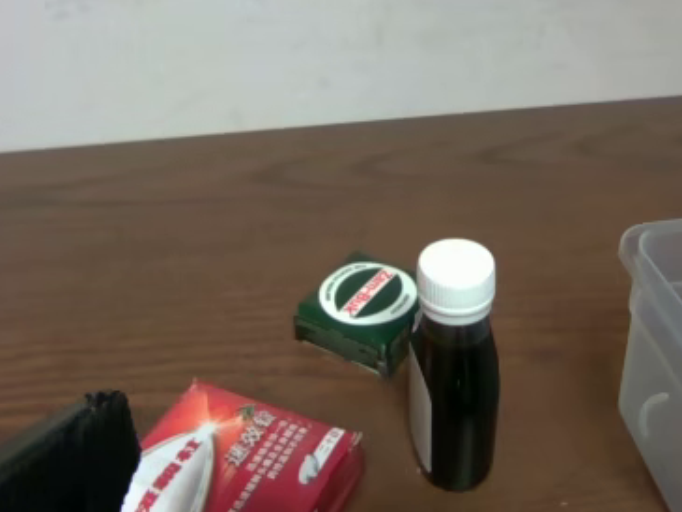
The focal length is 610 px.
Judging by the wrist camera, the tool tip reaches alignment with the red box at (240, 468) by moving down.
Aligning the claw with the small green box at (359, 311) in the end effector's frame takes 2.7 cm left and 13.0 cm down.
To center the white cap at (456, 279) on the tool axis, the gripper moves 1.8 cm right and 5.1 cm down.
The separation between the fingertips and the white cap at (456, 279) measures 12.9 cm.
